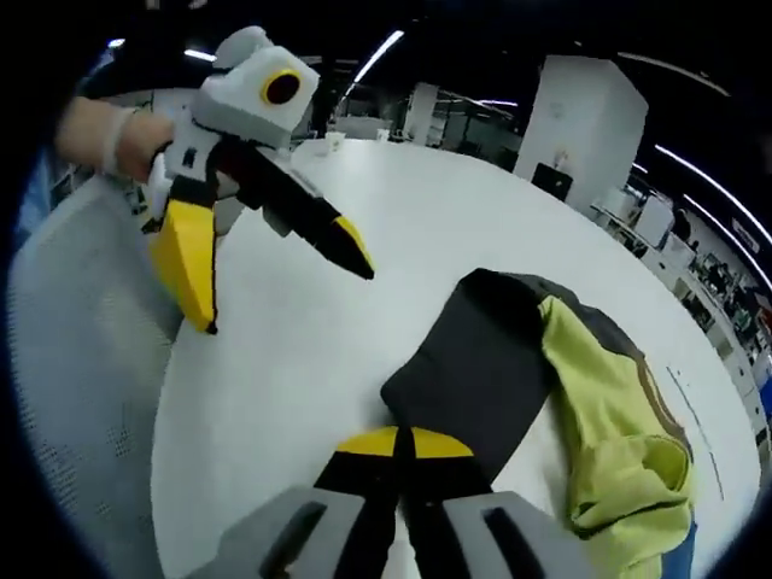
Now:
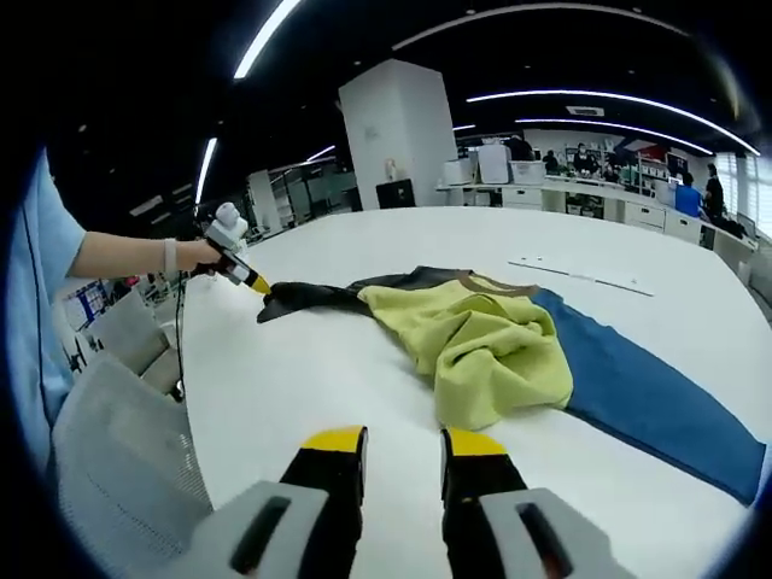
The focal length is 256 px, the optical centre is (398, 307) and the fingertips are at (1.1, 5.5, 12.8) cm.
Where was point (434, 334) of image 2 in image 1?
[629, 486]
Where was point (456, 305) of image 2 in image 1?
[653, 444]
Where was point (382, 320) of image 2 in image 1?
[557, 371]
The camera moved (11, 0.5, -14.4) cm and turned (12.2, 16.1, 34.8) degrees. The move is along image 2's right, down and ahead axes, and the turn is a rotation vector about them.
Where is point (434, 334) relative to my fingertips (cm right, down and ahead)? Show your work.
Match in image 1: (629, 486)
Lens distortion: too large to triangulate
Depth ≈ 23.0 cm
Right of the camera = (x - centre x) * depth / focal length = (434 - 398) * 23.0 / 256 = 3.2 cm
Down from the camera = (y - centre y) * depth / focal length = (334 - 307) * 23.0 / 256 = 2.4 cm
Offset = (right, down, depth) - fingertips = (3.2, 2.4, 23.0) - (1.1, 5.5, 12.8) = (2.1, -3.1, 10.2) cm
Would the fingertips close on that exact spot? no
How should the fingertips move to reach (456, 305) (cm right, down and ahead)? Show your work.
Match in image 1: (653, 444)
Lens distortion: too large to triangulate
Depth ≈ 26.7 cm
Right of the camera ≈ 6.2 cm
Down from the camera ≈ -0.2 cm
Offset = (right, down, depth) - fingertips = (6.2, -0.2, 26.7) - (1.1, 5.5, 12.8) = (5.1, -5.7, 13.9) cm
Would the fingertips close on that exact spot? no
